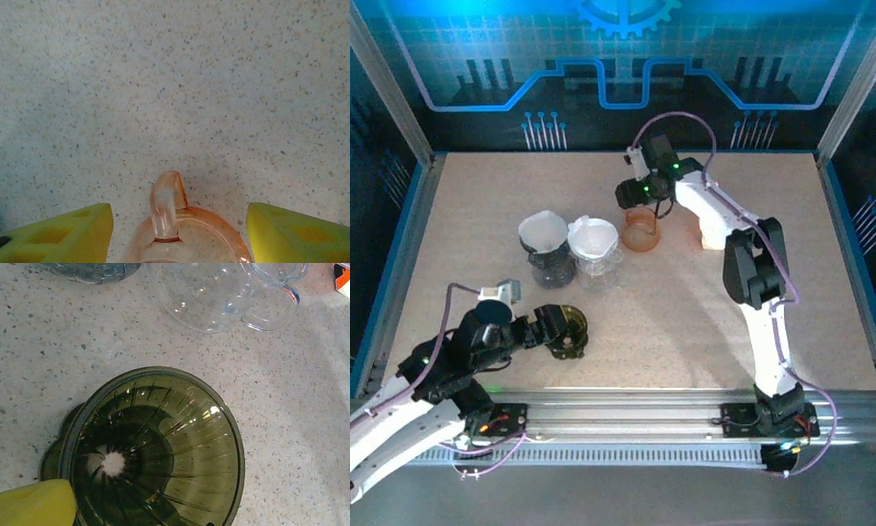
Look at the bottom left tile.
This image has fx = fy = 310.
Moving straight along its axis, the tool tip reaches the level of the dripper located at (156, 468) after ten centimetres.
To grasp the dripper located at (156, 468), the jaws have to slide left.
